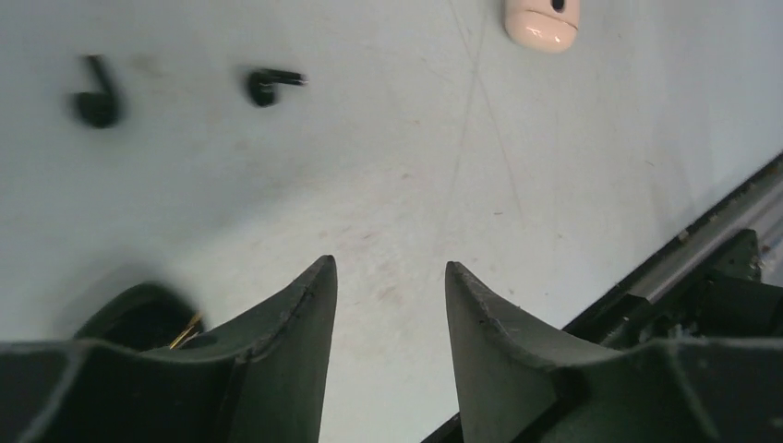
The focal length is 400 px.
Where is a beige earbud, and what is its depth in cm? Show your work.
Position in the image: (542, 20)
Endpoints: (505, 26), (577, 26)
Size in pixels = 577 - 505 = 72 px
True size ≈ 4.8 cm
Depth = focal length · true size / size in pixels = 400 · 4.8 / 72 = 26.7 cm
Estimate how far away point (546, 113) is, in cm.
28.3
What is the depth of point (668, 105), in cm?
34.2
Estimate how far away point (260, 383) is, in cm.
7.8
